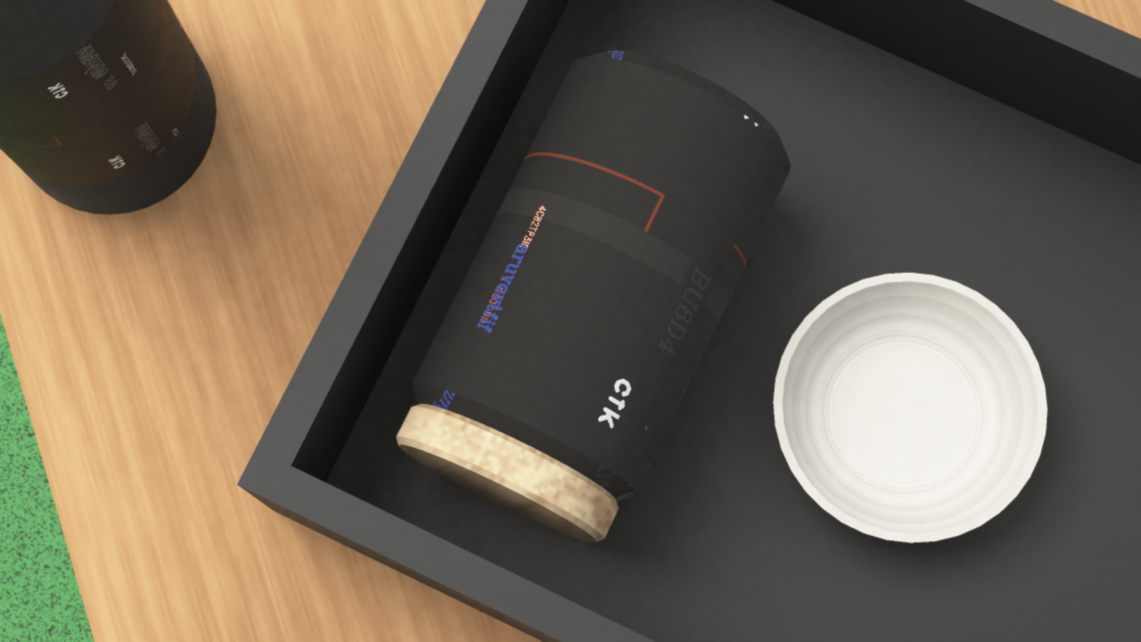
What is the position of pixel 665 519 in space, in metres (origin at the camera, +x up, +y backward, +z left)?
(-0.070, -0.712, -0.033)

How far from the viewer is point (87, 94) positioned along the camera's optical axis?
0.623 metres

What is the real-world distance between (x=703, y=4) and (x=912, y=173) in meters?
0.099

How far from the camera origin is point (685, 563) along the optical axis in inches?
27.89

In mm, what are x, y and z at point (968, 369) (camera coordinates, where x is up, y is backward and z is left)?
(-17, -716, -140)

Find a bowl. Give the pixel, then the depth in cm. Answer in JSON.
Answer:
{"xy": [910, 407], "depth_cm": 71.5}

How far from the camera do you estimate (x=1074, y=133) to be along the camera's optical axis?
2.416 feet

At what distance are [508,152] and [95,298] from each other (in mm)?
158

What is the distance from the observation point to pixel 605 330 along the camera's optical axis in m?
0.643

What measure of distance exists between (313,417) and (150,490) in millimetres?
102

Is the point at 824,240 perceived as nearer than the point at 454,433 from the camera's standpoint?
No

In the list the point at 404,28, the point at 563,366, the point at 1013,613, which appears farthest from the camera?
the point at 404,28

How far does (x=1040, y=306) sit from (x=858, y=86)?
0.104 metres

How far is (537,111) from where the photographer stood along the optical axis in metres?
0.742

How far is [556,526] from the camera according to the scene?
0.684 metres

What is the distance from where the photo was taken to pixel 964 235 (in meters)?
0.731

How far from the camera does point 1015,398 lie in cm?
70.5

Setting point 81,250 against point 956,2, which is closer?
point 956,2
